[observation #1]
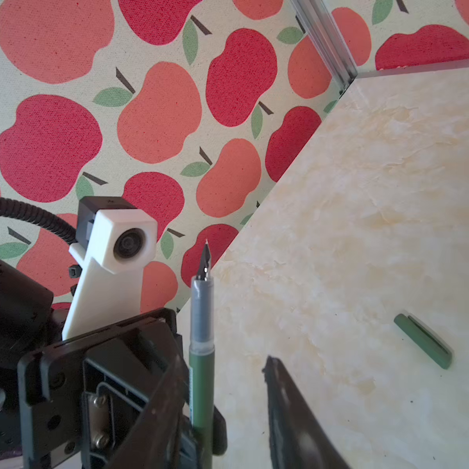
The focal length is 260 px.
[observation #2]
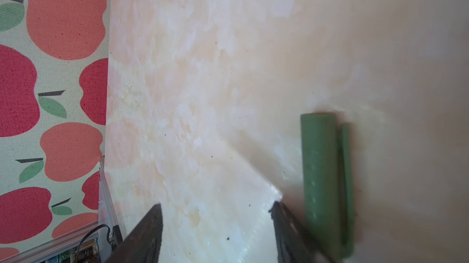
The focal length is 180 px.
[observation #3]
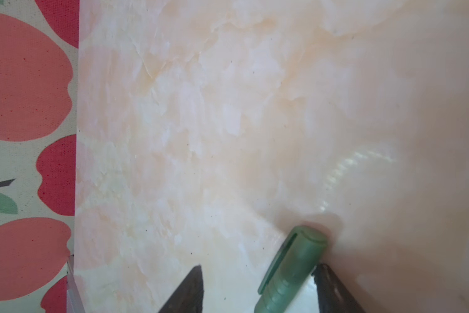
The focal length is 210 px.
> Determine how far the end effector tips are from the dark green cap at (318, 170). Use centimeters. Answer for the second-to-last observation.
About 5.5 cm.
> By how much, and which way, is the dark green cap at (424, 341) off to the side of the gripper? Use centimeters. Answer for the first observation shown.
20.8 cm to the right.
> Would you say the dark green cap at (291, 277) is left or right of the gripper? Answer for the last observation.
Right.
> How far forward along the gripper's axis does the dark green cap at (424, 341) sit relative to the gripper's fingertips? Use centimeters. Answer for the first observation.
About 12.5 cm.
